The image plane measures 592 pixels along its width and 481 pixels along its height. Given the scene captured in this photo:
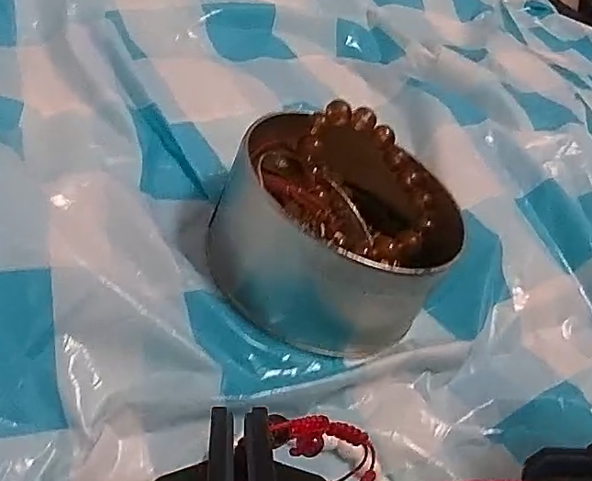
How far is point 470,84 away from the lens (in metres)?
0.39

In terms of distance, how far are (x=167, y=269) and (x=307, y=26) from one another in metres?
0.26

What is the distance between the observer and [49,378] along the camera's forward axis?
16.8 centimetres

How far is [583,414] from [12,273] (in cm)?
24.9

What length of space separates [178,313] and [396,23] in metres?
0.37

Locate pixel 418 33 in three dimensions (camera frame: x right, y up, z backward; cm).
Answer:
(11.4, 18.9, -48.7)

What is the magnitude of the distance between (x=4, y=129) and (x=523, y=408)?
0.849 feet

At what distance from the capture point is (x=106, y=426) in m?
0.17

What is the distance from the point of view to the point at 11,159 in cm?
18.8

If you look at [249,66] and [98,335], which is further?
[249,66]

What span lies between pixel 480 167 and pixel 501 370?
0.12 meters

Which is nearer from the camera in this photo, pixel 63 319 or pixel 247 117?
pixel 63 319

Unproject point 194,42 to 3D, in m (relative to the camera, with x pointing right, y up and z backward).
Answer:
(-0.061, 0.125, -0.337)

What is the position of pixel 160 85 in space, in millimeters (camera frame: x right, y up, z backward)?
(-71, 84, -290)

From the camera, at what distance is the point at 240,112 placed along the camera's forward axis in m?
0.30

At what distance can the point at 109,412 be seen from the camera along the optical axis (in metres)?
0.17

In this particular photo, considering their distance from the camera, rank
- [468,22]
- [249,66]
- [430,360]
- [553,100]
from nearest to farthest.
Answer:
[430,360] → [249,66] → [553,100] → [468,22]

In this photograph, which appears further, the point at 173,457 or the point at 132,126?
the point at 132,126

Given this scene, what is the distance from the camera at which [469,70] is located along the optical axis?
40.0 cm

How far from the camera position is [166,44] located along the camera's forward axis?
0.32 metres

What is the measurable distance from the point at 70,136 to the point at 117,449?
0.14 m

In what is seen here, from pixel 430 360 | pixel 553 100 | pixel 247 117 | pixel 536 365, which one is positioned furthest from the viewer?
pixel 553 100

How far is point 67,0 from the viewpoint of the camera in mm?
274
